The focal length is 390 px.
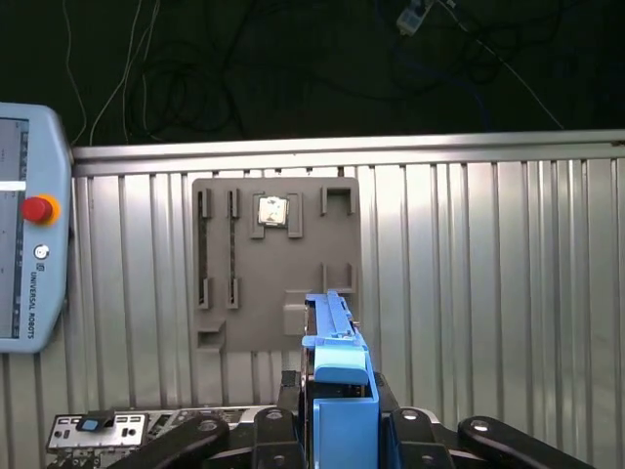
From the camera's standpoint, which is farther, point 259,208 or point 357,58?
point 357,58

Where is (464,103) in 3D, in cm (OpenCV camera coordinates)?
(53.1, -47.8, 134.3)

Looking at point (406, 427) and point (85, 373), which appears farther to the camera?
point (85, 373)

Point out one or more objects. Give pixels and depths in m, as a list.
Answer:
- red button (38, 209): 0.433 m
- disk (341, 382): 0.127 m

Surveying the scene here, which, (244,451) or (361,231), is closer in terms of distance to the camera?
(244,451)

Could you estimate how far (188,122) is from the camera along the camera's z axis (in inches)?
51.87

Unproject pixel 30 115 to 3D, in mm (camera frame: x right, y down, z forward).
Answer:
(-331, -145, 448)

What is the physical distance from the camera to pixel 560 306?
505mm

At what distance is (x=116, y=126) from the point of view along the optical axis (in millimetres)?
1315

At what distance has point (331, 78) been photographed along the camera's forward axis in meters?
1.324

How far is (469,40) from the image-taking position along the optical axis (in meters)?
1.332

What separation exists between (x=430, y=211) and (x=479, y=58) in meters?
1.116

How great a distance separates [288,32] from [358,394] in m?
1.410

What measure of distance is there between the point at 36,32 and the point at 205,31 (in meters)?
0.578

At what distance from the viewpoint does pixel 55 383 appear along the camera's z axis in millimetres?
492

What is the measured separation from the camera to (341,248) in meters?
0.489

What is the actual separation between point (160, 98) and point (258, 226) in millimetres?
1062

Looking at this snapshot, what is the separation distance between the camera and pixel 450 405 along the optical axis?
0.504 meters
